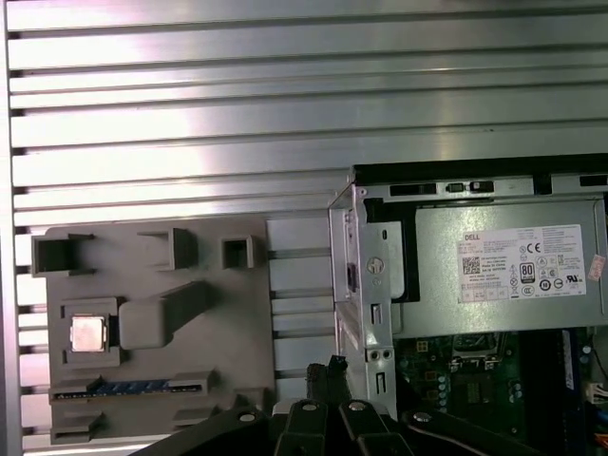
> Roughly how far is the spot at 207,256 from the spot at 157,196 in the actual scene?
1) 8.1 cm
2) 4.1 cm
1
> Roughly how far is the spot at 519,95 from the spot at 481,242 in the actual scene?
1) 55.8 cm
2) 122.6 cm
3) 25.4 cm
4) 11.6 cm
3
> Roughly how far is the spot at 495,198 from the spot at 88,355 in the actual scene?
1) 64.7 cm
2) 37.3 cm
2
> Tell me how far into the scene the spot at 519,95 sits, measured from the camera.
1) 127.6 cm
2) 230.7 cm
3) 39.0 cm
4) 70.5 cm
3
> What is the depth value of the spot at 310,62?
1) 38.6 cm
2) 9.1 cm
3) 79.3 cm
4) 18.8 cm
1
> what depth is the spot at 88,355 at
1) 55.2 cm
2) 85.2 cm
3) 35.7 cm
3
